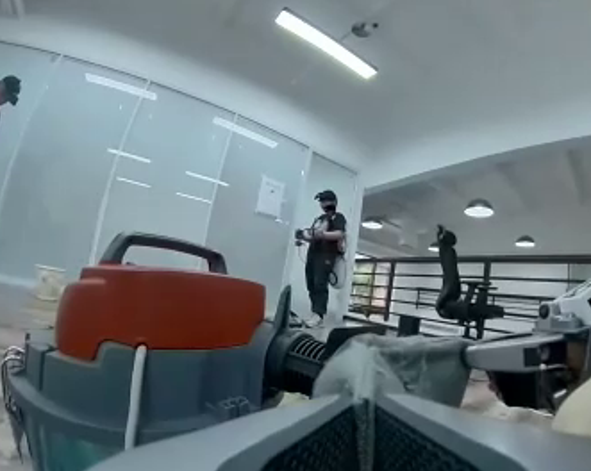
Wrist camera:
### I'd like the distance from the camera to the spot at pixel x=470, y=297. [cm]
185.8

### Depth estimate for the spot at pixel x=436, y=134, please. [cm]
322.2

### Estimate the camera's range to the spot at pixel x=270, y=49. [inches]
141.7

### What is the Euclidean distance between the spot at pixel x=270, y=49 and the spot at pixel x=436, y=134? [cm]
266.2

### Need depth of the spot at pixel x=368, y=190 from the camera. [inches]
168.3

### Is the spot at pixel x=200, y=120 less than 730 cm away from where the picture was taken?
Yes

